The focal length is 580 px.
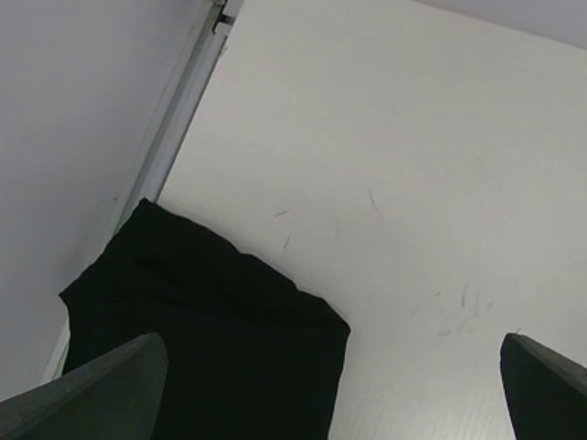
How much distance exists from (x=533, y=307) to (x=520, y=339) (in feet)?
1.027

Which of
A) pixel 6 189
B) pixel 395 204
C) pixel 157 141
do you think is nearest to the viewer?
pixel 6 189

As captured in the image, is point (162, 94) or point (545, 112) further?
point (162, 94)

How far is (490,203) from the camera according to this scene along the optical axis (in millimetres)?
444

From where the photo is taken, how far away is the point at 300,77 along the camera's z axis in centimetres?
50.2

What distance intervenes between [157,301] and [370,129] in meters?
0.217

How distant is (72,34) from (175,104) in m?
0.120

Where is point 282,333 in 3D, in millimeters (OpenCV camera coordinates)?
(-7, 81, 404)

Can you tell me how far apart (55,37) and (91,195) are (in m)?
0.139

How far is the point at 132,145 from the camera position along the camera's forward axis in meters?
0.543

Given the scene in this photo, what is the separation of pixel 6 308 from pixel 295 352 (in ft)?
0.752

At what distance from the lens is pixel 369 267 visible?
1.476 feet

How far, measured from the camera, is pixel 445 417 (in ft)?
1.346

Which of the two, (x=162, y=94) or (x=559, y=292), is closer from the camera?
(x=559, y=292)

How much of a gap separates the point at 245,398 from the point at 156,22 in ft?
1.069

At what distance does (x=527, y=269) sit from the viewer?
0.426 m

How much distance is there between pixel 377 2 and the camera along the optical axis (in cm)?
50.5

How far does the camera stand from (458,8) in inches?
18.96

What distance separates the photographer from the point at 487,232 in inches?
17.27

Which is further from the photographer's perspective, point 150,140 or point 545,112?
point 150,140

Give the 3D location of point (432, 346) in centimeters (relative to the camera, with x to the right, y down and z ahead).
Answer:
(10.6, 9.6, 42.5)

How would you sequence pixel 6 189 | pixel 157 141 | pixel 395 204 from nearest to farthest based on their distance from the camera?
pixel 6 189 < pixel 395 204 < pixel 157 141

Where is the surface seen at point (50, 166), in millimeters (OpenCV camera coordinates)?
(-182, -39, 452)
